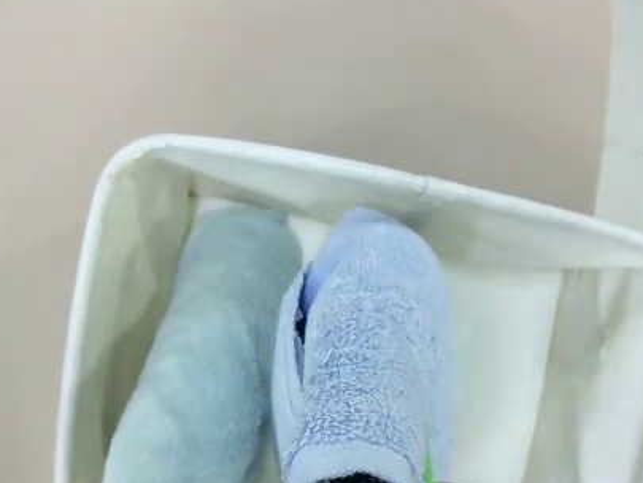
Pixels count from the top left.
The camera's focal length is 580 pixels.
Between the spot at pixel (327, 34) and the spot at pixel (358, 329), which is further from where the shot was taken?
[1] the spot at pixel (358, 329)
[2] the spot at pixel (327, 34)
[2] the spot at pixel (327, 34)
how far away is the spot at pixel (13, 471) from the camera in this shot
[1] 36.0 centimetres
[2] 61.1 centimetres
[1] 36.0 centimetres
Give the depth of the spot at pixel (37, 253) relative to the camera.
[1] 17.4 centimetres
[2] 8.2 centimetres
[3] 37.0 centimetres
[3] 37.0 centimetres
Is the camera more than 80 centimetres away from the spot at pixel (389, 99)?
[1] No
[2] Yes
[1] No
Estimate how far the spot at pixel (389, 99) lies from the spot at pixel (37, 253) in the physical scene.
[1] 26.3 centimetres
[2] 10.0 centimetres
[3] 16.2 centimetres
[1] 26.3 centimetres
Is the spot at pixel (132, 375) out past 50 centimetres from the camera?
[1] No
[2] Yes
[1] No
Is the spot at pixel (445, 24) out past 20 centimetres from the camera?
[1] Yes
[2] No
[1] Yes
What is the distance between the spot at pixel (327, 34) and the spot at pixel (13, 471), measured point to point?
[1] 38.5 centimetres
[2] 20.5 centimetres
[1] 38.5 centimetres
